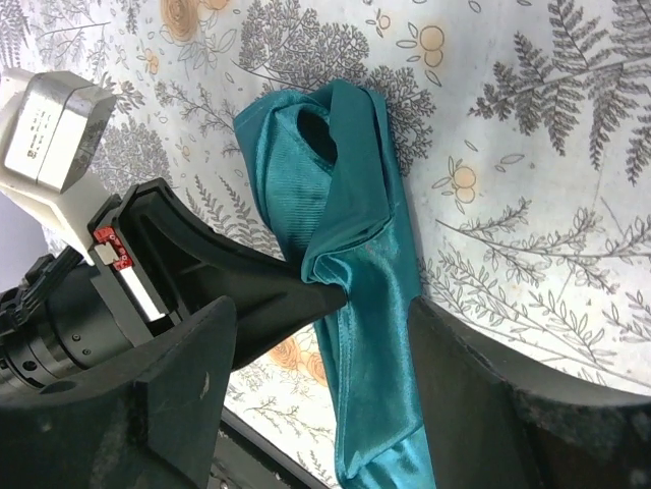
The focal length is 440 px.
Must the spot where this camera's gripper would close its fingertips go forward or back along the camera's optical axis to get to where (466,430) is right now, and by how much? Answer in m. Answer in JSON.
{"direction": "back", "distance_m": 0.062}

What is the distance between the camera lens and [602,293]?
0.173 m

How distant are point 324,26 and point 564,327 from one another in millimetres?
177

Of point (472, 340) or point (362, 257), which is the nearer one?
point (472, 340)

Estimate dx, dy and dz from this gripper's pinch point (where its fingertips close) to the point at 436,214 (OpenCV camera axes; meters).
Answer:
(0.054, -0.034, 0.060)

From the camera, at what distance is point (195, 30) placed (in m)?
0.275

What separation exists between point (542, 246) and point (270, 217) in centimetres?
13.4

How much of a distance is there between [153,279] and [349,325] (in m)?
0.111

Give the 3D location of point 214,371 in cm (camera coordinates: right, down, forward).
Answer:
(-3.0, 3.4, 11.9)

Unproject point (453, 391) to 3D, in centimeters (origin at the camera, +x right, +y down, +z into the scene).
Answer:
(2.8, 3.2, 9.7)

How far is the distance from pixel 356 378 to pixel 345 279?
63mm

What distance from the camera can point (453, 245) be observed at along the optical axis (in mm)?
209

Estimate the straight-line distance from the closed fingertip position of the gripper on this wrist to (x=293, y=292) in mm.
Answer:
88

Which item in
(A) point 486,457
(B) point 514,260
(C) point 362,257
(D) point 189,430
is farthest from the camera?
(C) point 362,257

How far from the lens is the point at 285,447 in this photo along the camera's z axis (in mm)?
370

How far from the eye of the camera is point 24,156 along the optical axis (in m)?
0.167

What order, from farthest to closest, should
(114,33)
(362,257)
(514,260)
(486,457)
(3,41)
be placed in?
(3,41) → (114,33) → (362,257) → (514,260) → (486,457)

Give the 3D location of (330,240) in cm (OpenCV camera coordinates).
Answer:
(0.2, -0.2, 20.3)

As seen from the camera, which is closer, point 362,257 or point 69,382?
point 69,382

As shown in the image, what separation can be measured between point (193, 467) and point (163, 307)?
110 mm

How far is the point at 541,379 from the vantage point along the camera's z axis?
0.249ft

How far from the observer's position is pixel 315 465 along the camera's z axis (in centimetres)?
34.8

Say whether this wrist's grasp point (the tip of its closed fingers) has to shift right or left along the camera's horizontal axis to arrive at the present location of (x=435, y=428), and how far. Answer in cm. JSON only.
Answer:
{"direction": "right", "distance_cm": 3.0}

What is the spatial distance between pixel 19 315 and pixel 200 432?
0.141 metres

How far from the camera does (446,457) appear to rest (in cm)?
10.2

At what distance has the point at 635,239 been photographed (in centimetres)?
16.0

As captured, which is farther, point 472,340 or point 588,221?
point 588,221
